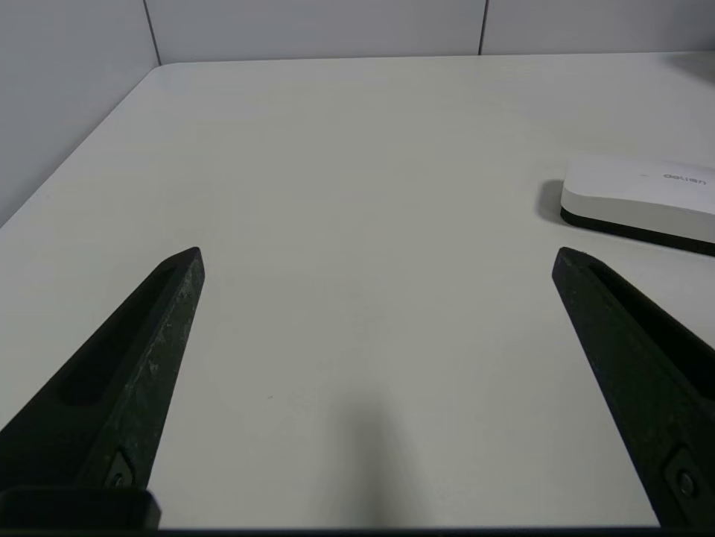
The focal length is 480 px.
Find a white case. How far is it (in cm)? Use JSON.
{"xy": [674, 209], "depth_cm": 26.9}
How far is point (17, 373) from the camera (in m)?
0.233
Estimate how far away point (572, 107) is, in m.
0.454
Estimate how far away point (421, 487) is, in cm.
18.6
